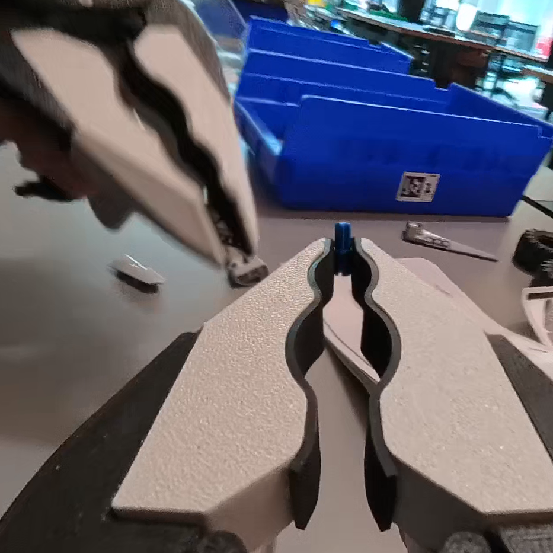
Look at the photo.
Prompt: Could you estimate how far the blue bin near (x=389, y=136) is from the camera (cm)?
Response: About 40.9 cm.

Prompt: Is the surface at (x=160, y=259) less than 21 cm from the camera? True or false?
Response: false

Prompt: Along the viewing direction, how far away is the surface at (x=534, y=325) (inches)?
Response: That's 11.6 in.

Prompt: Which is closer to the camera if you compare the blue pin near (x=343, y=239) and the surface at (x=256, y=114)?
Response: That would be the blue pin near (x=343, y=239).

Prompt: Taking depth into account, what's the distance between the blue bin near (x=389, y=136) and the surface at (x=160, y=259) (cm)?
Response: Best guess: 22.0 cm.

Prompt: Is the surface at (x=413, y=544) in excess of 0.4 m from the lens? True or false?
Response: false

